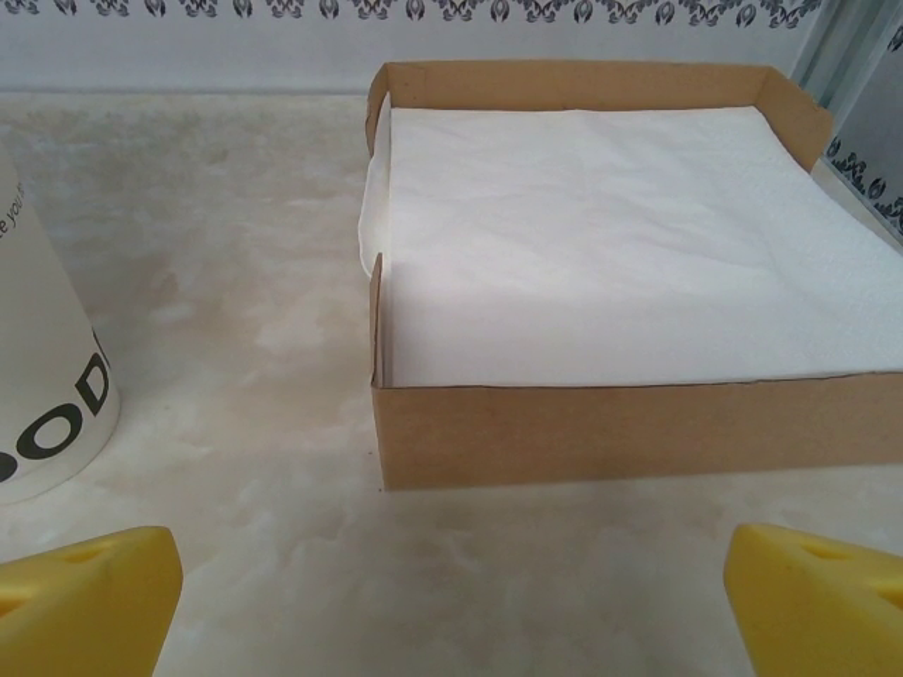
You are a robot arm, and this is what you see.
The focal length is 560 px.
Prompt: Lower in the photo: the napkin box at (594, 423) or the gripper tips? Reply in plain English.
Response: The gripper tips are lower in the photo.

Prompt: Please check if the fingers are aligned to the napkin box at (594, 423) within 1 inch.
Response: No.

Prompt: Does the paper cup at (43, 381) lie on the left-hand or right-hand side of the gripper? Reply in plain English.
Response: Pretty sure it's left.

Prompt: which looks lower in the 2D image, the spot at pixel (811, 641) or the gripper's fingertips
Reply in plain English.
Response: In the 2D image, the spot at pixel (811, 641) appears lower than the gripper's fingertips.

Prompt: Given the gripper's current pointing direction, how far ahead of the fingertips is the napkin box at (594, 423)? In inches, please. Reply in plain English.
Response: 3 inches forward.

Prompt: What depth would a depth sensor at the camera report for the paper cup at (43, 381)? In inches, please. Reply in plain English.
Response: Depth: 6 inches.

